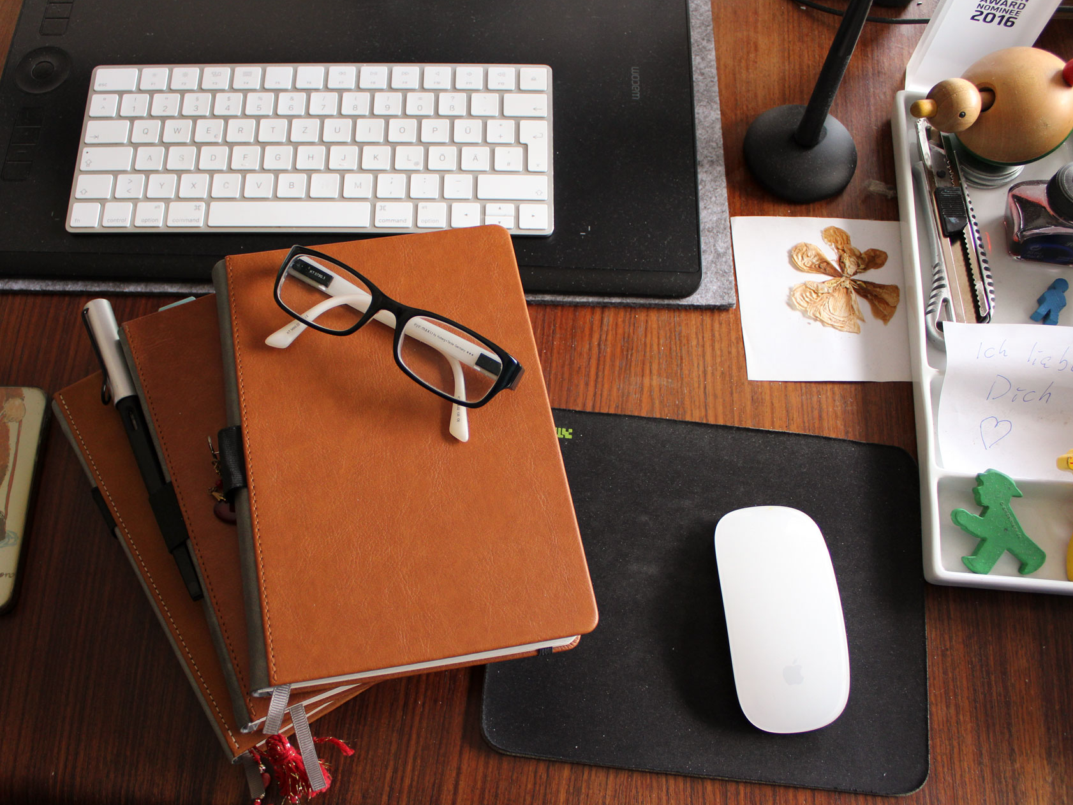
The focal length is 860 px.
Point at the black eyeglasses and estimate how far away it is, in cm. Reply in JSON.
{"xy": [412, 328], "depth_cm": 40.7}
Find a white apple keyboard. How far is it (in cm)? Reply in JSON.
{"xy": [314, 151], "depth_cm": 49.6}
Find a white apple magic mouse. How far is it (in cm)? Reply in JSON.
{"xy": [781, 619], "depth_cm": 41.2}
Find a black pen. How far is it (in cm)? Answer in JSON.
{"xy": [138, 437], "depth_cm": 42.3}
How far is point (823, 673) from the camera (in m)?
0.407
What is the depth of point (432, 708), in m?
0.426
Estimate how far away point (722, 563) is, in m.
0.426
